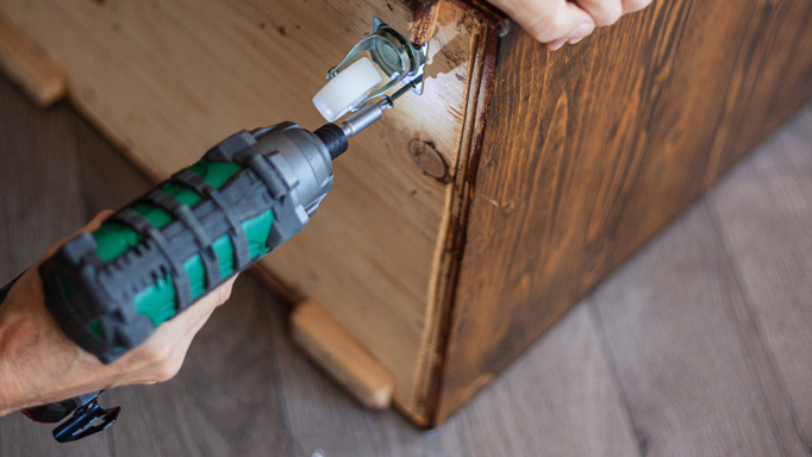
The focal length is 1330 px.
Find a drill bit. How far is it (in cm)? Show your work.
Location: (374, 111)
Endpoints: (343, 131), (422, 76)
Apparent size = sqrt((422 - 343)^2 + (131 - 76)^2) = 96 px
True size ≈ 5.4 cm
Distance = focal length * true size / apparent size = 1330 * 5.4 / 96 = 74.8 cm
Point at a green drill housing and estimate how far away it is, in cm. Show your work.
Location: (187, 235)
Endpoints: (58, 323), (342, 132)
Apparent size = sqrt((342 - 58)^2 + (323 - 132)^2) = 342 px
True size ≈ 16.7 cm
Distance = focal length * true size / apparent size = 1330 * 16.7 / 342 = 64.9 cm
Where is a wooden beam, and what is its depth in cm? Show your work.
Location: (342, 355)
Endpoints: (294, 308), (389, 405)
Apparent size = sqrt((389 - 294)^2 + (405 - 308)^2) = 136 px
True size ≈ 10.6 cm
Distance = focal length * true size / apparent size = 1330 * 10.6 / 136 = 103.7 cm
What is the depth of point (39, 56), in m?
1.183
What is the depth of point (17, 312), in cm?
70.0
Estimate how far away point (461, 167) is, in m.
0.802
